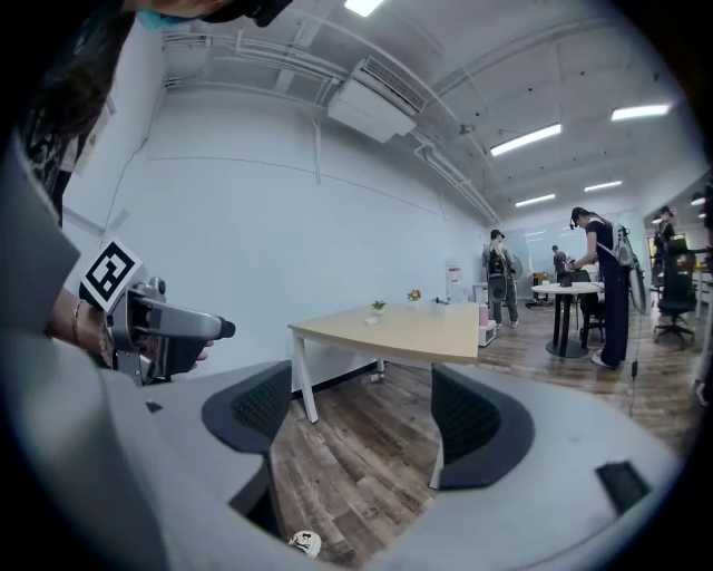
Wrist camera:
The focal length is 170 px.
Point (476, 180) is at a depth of 3.98 m.
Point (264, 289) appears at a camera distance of 1.27 m.
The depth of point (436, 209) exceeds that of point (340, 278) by 1.37 m.
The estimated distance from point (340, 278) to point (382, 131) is 2.03 m.
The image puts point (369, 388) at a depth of 1.49 m.
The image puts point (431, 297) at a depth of 2.62 m.
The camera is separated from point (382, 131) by 1.78 m.
